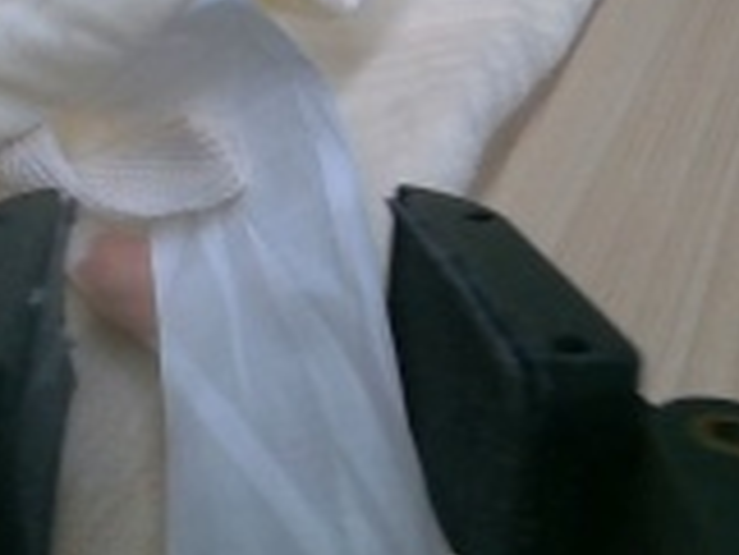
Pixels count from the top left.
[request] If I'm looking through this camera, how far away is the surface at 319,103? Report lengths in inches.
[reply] 4.8
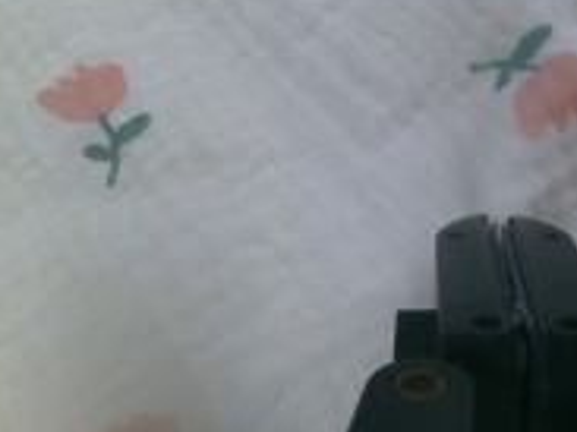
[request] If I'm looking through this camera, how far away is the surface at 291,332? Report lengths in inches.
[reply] 4.3
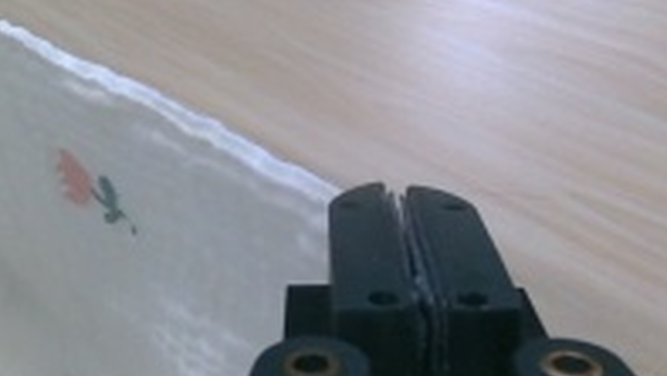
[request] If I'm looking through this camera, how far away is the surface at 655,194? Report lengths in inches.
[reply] 11.2
